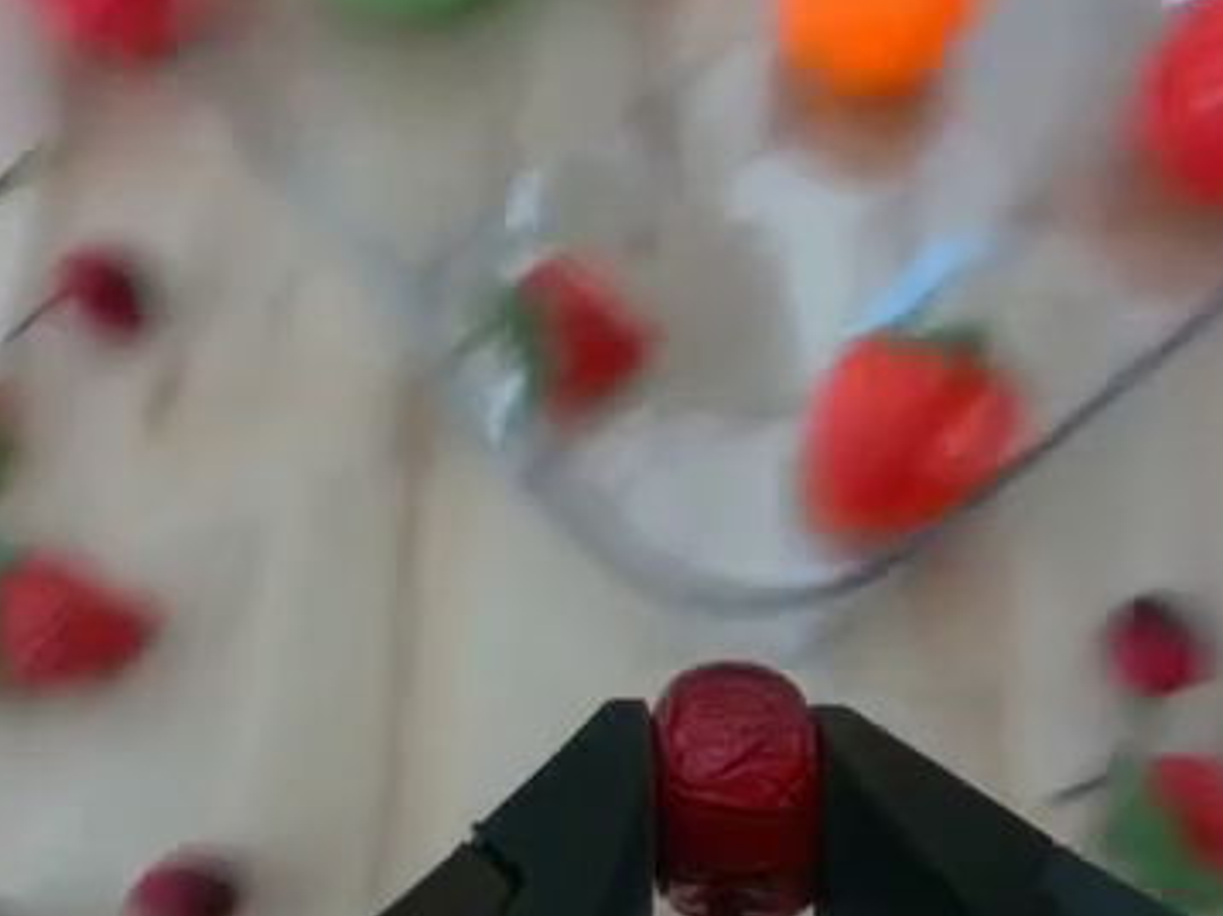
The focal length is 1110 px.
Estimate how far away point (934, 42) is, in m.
0.284
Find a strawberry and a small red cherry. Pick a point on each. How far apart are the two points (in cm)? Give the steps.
Strawberry: pixel (913, 422), depth ≈ 23.4 cm
Small red cherry: pixel (1156, 647), depth ≈ 24.6 cm
Offset across the image ≈ 7.6 cm
Depth offset = 24.6 - 23.4 = 1.2 cm
Distance = √(offset across the image² + depth offset²) = √(7.6² + 1.2²) = 7.7 cm
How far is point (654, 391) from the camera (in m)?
0.282
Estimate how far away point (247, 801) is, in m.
0.255
